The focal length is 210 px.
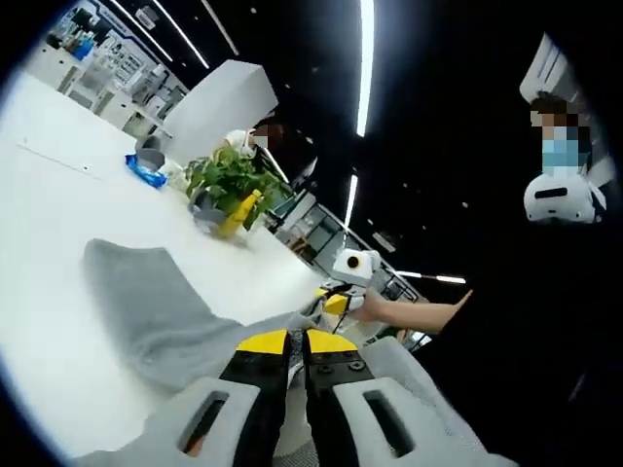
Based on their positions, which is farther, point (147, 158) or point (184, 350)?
point (147, 158)

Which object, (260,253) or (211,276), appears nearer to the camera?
(211,276)

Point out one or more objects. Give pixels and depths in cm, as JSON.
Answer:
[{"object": "grey towel", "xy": [146, 301], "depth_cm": 20.2}]

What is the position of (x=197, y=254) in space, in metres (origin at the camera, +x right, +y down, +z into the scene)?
(-0.254, 0.042, 0.446)

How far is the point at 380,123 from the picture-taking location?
2.468m

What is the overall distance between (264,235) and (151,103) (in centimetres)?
309.4

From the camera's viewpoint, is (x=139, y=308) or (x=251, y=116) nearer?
(x=139, y=308)

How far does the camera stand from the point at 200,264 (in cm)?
42.1

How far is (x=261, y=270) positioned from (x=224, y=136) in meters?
3.246

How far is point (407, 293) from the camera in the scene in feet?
17.266

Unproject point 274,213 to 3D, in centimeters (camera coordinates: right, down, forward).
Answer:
(-28.9, -23.7, 207.6)

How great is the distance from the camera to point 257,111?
10.675 feet

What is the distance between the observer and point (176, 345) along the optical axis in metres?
0.187

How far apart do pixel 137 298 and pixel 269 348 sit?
8.89 inches

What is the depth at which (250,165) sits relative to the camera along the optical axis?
0.758 meters

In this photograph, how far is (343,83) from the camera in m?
2.234

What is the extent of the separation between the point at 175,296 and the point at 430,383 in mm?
392

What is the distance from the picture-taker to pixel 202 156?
3008mm
